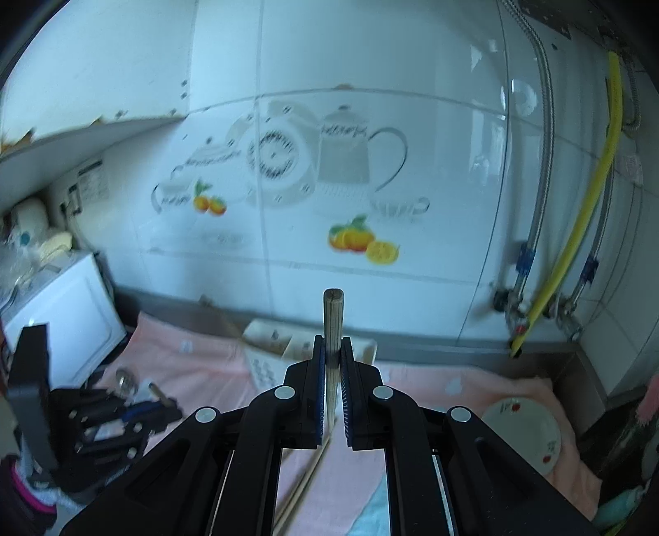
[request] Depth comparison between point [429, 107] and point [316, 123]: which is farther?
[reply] point [316, 123]
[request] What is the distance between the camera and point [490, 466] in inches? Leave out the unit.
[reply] 1.6
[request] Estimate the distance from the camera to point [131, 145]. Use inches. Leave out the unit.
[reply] 12.6
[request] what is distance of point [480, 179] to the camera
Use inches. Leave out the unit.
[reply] 10.4
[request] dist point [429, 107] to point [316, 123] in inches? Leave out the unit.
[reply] 5.6
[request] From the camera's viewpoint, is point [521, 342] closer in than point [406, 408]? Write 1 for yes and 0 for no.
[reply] 0
